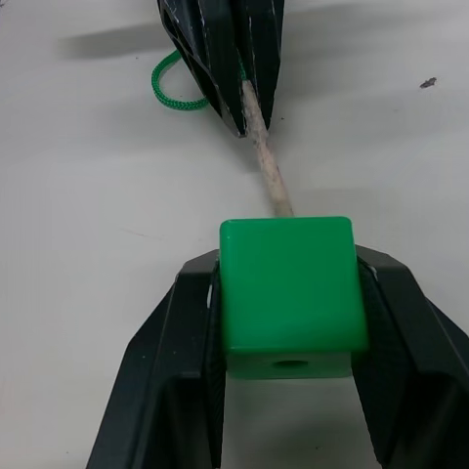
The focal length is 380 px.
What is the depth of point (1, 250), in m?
0.11
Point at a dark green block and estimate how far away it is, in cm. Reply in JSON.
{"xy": [290, 292], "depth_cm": 7.3}
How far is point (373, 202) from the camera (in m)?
0.11
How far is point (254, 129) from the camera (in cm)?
10.3
